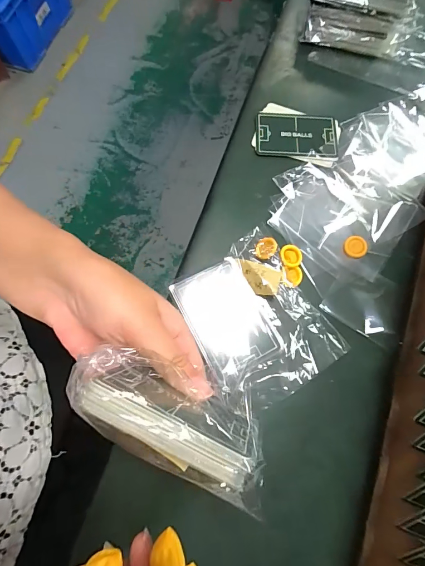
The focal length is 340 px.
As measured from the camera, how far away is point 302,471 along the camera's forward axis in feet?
0.81

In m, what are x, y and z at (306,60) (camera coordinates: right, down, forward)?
(0.112, -0.261, 0.375)

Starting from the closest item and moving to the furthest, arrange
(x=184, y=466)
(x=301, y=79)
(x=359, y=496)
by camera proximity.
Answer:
1. (x=184, y=466)
2. (x=359, y=496)
3. (x=301, y=79)

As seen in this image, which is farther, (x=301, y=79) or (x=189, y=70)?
(x=189, y=70)

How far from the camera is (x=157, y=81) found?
133.1 cm

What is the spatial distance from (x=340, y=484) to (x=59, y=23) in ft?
6.13

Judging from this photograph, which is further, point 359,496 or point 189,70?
point 189,70

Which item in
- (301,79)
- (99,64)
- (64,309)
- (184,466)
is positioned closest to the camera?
(184,466)

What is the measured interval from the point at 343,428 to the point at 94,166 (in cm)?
122.4

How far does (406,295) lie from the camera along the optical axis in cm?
28.4

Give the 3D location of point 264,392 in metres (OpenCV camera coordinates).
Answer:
(0.043, 0.084, 0.266)

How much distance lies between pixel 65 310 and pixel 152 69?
1478mm

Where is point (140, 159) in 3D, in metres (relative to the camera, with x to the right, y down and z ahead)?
(-0.249, -0.452, 1.218)

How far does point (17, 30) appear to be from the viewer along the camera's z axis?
49.45 inches

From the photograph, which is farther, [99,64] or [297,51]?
[99,64]

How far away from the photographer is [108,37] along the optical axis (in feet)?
4.81

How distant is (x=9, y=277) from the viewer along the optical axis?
9.24 inches

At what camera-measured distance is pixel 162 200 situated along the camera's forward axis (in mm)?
1170

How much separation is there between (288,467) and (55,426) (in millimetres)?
255

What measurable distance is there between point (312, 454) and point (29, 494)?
27.1cm

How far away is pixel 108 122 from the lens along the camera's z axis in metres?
1.31

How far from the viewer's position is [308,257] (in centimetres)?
29.9

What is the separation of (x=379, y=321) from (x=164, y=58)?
4.910 feet
